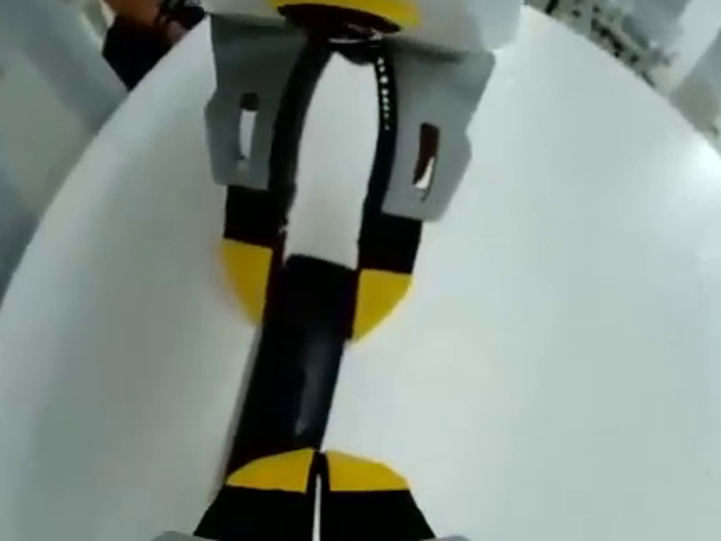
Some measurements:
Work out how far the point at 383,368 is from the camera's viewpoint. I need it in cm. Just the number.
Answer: 17.3
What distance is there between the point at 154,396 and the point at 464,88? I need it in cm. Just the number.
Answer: 18.4
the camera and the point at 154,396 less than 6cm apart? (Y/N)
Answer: N
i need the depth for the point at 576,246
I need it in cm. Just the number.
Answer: 23.2
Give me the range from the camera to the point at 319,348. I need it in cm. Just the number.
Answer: 15.5
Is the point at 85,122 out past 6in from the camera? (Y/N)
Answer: Y
